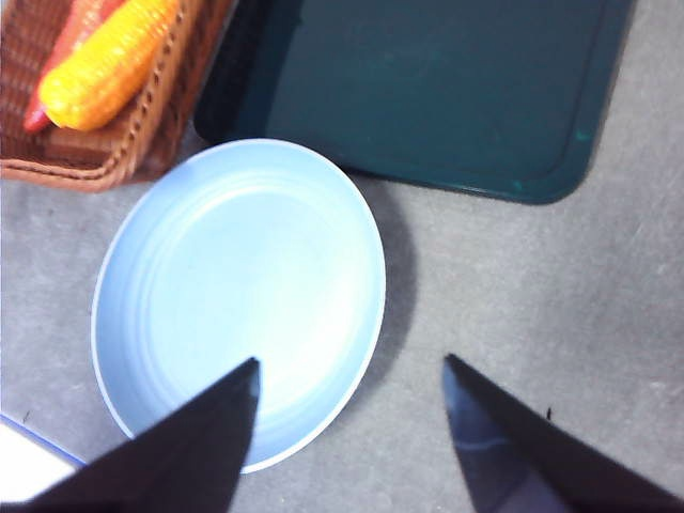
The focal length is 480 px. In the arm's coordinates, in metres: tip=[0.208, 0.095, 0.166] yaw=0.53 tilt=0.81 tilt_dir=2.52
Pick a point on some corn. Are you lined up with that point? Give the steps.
Corn: at (108, 59)
Spot straight below the gripper: (460, 404)
Offset right in the image: about -0.215 m
Offset up in the image: about 0.230 m
Image right, in the arm's axes = (cos(yaw), sin(yaw)) = (cos(0.53), sin(0.53)) = (0.863, 0.506)
Image up, in the arm's axes = (-sin(yaw), cos(yaw)) = (-0.506, 0.863)
Move = offset right * image right + offset up * image up = -0.215 * (0.863, 0.506) + 0.230 * (-0.506, 0.863) = (-0.302, 0.090) m
Goal = tip + move = (0.208, 0.095) + (-0.302, 0.090) = (-0.094, 0.185) m
Length of the move = sqrt((-0.302)^2 + 0.090^2) = 0.315 m
Lined up (within 0.02 m)? 0.315 >= 0.02, so no
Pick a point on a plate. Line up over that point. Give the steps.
Plate: at (241, 290)
Spot straight below the gripper: (460, 404)
Offset right in the image: about -0.134 m
Offset up in the image: about 0.072 m
Image right, in the arm's axes = (cos(yaw), sin(yaw)) = (cos(0.53), sin(0.53)) = (0.863, 0.506)
Image up, in the arm's axes = (-sin(yaw), cos(yaw)) = (-0.506, 0.863)
Move = offset right * image right + offset up * image up = -0.134 * (0.863, 0.506) + 0.072 * (-0.506, 0.863) = (-0.152, -0.006) m
Goal = tip + move = (0.208, 0.095) + (-0.152, -0.006) = (0.056, 0.089) m
Length of the move = sqrt((-0.152)^2 + (-0.006)^2) = 0.152 m
Lined up before moving (within 0.02 m)? 0.152 >= 0.02, so no
